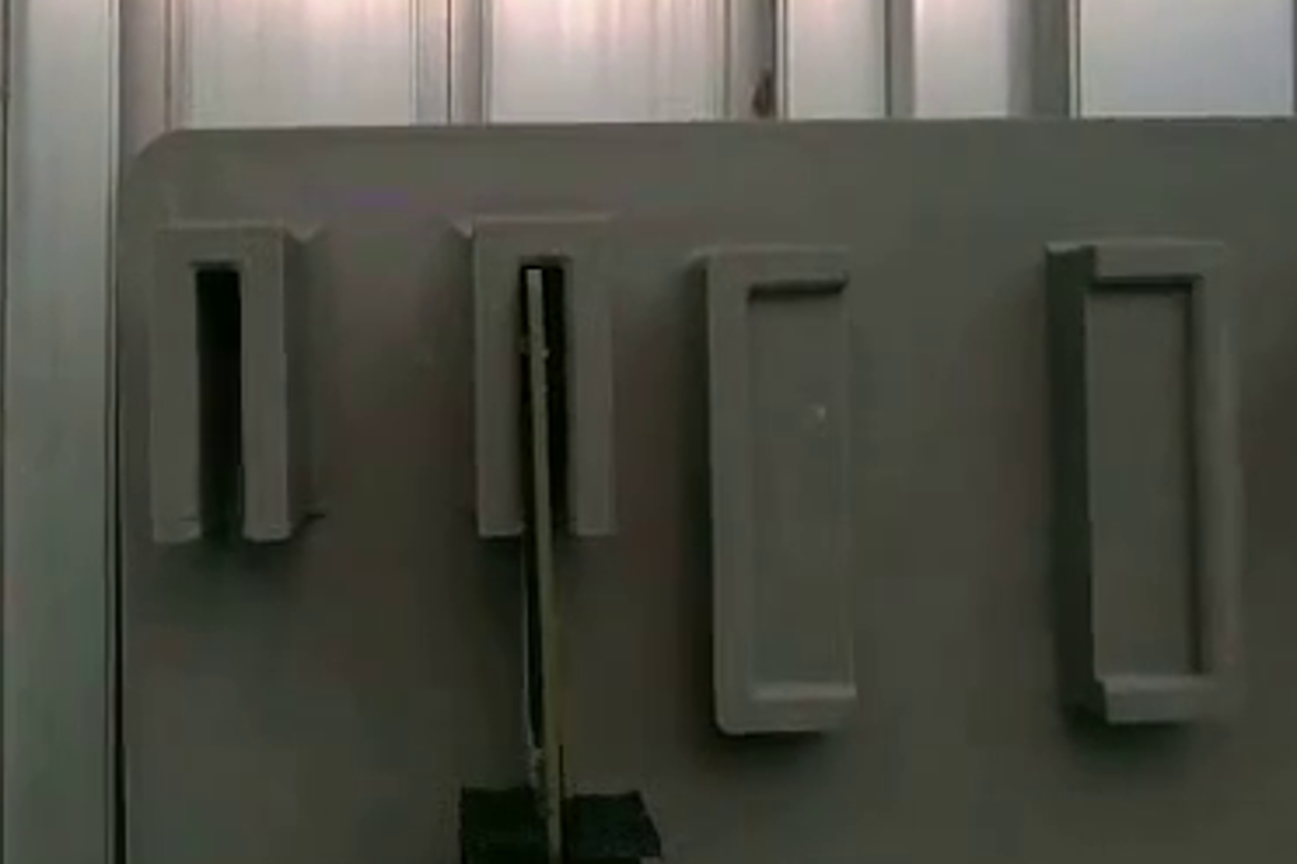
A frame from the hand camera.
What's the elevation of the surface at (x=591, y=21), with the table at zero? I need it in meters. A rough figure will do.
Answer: ~0.00 meters
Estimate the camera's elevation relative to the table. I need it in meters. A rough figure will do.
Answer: ~0.18 meters
